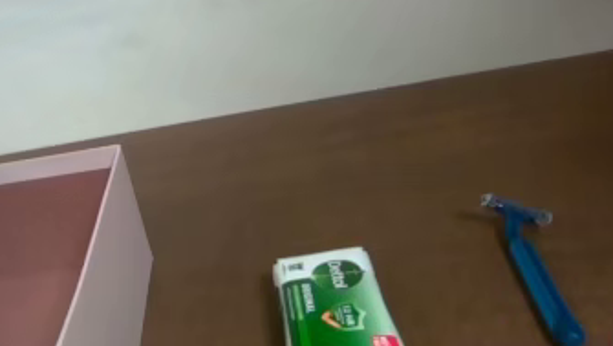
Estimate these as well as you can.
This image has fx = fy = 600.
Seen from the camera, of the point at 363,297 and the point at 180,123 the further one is the point at 180,123.
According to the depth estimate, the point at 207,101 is 622 mm from the camera.
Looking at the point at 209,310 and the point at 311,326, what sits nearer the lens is the point at 311,326.
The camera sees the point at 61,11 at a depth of 553 mm.
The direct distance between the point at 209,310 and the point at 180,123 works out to 303 mm.
